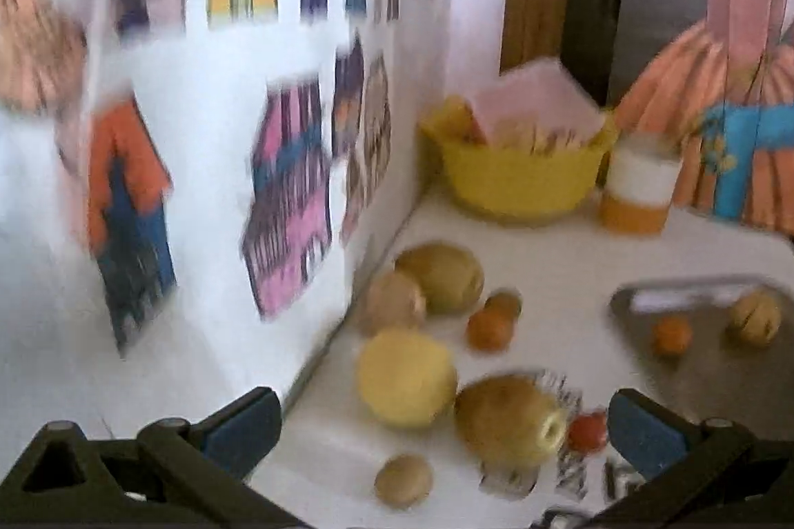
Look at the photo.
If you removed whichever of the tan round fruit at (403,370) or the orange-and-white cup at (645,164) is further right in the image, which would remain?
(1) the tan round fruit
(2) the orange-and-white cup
(1)
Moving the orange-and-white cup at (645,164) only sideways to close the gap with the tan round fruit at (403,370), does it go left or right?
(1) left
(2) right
(1)
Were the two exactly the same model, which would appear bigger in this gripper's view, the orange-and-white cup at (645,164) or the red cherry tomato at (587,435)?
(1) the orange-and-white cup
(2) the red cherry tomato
(2)
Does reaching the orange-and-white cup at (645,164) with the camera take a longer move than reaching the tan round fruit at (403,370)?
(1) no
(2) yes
(2)
